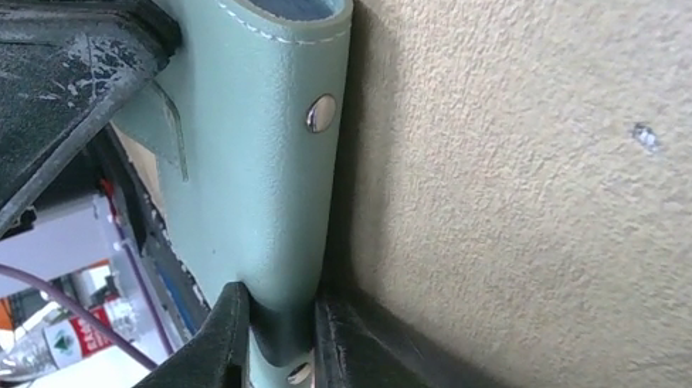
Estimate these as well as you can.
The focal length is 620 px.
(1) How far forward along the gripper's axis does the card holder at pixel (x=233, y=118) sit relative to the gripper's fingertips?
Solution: Close to 6 mm.
